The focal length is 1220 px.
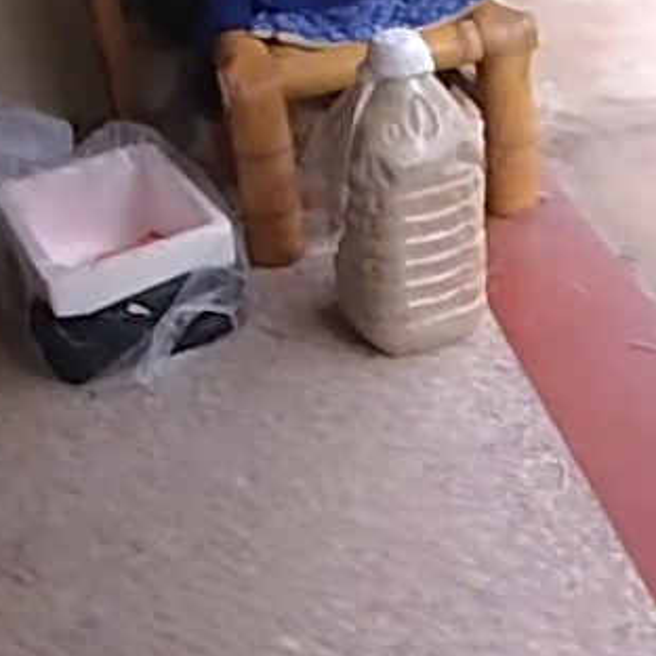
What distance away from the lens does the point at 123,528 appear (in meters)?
1.359

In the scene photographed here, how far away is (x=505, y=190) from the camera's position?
1.800m

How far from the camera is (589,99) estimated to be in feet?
7.168

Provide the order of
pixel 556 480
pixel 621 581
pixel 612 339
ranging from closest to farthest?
pixel 621 581, pixel 556 480, pixel 612 339

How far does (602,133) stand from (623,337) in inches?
25.72

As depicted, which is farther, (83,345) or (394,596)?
(83,345)

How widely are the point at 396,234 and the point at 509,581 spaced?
45.1 centimetres

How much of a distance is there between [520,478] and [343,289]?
366 mm

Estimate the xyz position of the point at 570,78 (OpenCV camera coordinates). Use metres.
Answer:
(0.462, -0.474, 2.272)

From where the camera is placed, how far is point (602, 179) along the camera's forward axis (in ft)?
6.319

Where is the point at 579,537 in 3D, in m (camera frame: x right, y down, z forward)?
(0.261, 0.217, 1.265)

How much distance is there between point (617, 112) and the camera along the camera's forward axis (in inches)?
84.62

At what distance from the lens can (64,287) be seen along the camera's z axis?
60.77 inches

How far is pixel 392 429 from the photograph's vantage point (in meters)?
1.439

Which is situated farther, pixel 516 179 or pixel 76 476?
pixel 516 179

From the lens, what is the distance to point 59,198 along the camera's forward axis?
175.2 centimetres

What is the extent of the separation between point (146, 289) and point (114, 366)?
0.345 feet

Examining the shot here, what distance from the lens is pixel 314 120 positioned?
207.8 cm

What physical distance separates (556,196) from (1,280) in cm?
82.8

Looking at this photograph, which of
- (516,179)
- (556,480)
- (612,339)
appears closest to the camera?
(556,480)

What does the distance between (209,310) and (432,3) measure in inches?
22.98

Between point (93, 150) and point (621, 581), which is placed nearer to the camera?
point (621, 581)

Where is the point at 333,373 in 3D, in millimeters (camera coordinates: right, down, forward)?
(7, 56, 1542)
